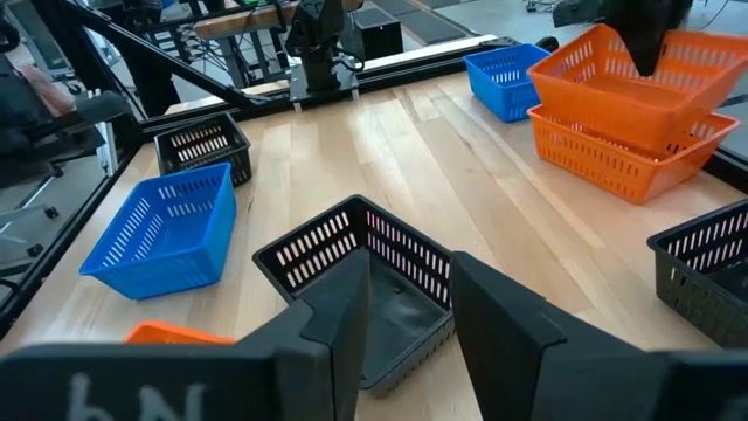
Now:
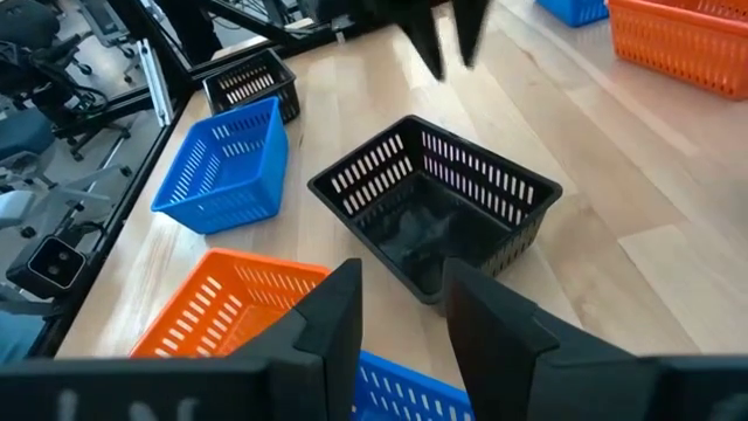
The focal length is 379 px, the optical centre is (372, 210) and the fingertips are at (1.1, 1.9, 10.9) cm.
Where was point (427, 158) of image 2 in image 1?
[370, 236]
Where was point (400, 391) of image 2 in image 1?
out of view
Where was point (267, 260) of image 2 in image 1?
[203, 336]
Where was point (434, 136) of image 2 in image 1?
[378, 216]
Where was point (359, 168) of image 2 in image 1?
[305, 243]
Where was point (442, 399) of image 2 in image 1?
out of view
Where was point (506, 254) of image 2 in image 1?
[439, 337]
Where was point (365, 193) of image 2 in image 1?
[309, 267]
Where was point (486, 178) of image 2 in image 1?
[424, 260]
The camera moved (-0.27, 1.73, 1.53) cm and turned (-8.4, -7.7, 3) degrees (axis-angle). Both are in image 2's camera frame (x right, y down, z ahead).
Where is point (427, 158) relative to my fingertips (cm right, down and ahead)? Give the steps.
In image 1: (370, 236)
Lens distortion: small
Corrected for the turn = (370, 236) rotated by (8.4, 7.7, -3) degrees = (421, 179)
Disparity in y = 179 − 158 = 21 px
Pixels from centre = 179 − 210 = -31 px
Depth = (focal length × move down − pixels from centre × move ahead) / disparity = (379 × 1.73 − (-31) × 1.53) / 21 = (655.67 − (-47.43)) / 21 = 703.1 / 21 = 33.5 cm
Right of the camera = (x − centre x) × depth / focal length = (427 − 372) × 33.5 / 379 = 4.9 cm
Down from the camera = (y − centre y) × depth / focal length = (158 − 210) × 33.5 / 379 = -4.6 cm
Offset = (right, down, depth) − fingertips = (4.9, -4.6, 33.5) − (1.1, 1.9, 10.9) = (3.8, -6.5, 22.6) cm
Between the fingers? no
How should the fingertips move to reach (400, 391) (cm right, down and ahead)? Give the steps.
In image 1: out of view, so can't triangulate
Estimated depth ≈ 19.6 cm
Right of the camera = (x − centre x) × depth / focal length = (400 − 372) × 19.6 / 379 = 1.4 cm
Down from the camera = (y − centre y) × depth / focal length = (391 − 210) × 19.6 / 379 = 9.4 cm
Offset = (right, down, depth) − fingertips = (1.4, 9.4, 19.6) − (1.1, 1.9, 10.9) = (0.3, 7.5, 8.7) cm
Between the fingers? no
